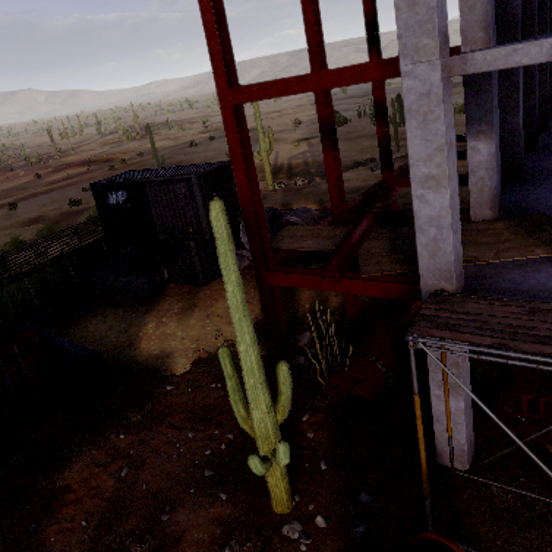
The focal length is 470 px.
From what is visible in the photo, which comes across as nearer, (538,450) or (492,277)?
(492,277)

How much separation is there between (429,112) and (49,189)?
7696cm

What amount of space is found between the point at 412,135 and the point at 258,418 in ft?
18.3

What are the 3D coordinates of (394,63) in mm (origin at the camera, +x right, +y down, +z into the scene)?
(1882, -3395, 7178)

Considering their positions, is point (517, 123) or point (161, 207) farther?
point (161, 207)

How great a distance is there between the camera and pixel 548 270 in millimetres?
8662

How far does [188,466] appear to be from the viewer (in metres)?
11.2

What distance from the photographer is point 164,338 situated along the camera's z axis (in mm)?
16422

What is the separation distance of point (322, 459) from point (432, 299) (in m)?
4.80

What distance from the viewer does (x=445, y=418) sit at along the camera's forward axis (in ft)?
31.1

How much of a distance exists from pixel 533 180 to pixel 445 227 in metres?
7.99

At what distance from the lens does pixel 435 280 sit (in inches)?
327

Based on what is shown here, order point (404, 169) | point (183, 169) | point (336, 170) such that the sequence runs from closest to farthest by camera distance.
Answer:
point (336, 170), point (404, 169), point (183, 169)

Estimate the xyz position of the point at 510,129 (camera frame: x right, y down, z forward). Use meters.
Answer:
(6.96, -4.40, 13.65)

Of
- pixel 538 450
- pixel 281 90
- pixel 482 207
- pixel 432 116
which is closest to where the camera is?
pixel 432 116

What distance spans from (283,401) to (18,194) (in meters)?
79.3

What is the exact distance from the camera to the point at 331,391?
12.0 meters

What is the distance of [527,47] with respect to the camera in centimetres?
633

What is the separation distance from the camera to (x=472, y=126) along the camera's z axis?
1053cm

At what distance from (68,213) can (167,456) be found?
49.6 metres

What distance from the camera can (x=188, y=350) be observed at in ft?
51.8

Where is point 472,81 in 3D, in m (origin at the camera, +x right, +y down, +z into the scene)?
(4.36, -4.37, 10.11)

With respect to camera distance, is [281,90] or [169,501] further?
[169,501]
